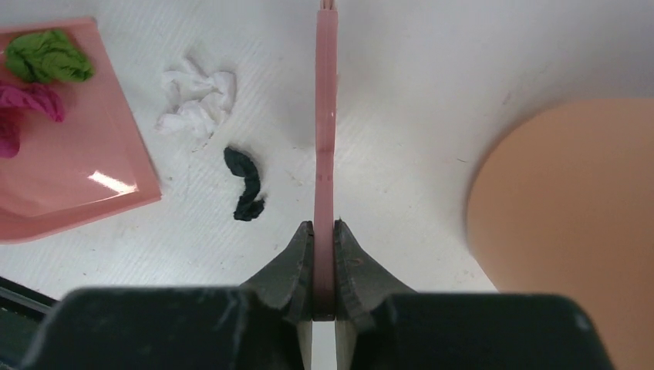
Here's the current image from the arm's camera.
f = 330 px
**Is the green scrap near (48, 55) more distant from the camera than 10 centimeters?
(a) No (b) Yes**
b

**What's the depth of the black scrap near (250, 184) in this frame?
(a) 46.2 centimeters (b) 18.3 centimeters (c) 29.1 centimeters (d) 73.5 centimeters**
c

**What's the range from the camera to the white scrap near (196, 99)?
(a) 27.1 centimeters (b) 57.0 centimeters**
a

